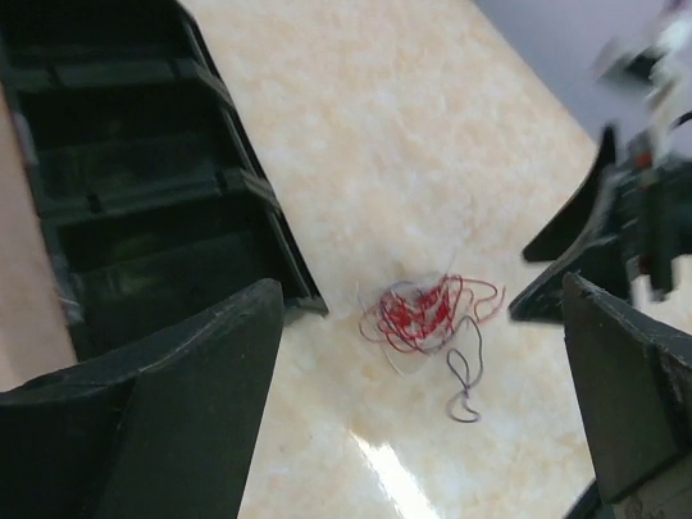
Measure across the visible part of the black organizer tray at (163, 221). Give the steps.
Real span ≈ 17.9 cm
Edges: (30, 181), (240, 123)
Span in pixels = √((240 - 30)² + (181 - 123)²) = 218 px
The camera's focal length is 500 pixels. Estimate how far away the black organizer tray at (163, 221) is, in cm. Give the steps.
Distance = focal length × real span / span in pixels = 500 × 17.9 / 218 = 41.1 cm
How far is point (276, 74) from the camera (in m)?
0.584
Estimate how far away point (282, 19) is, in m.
0.635
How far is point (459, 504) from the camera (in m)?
0.422
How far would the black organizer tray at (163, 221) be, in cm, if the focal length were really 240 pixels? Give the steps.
Distance = focal length × real span / span in pixels = 240 × 17.9 / 218 = 19.7 cm
